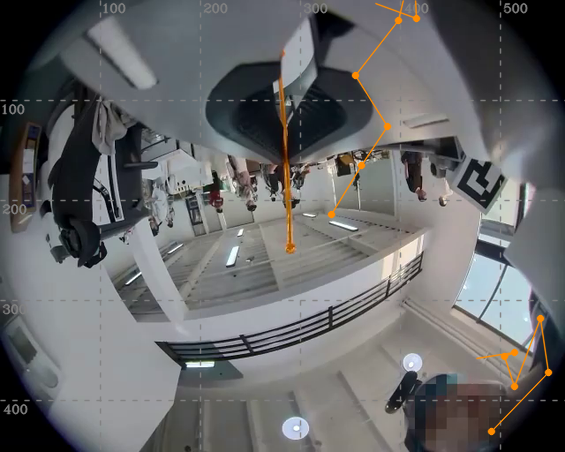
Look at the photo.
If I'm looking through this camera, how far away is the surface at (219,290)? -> ~2.31 m.
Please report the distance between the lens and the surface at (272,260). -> ~2.73 m.
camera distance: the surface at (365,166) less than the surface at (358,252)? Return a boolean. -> False
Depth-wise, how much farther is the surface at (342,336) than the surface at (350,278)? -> ~0.75 m.
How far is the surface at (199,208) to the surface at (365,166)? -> ~6.21 m.
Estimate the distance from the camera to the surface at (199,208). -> ~4.46 m.
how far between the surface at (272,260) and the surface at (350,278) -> ~1.56 m.
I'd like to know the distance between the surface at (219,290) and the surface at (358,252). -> ~3.01 m.
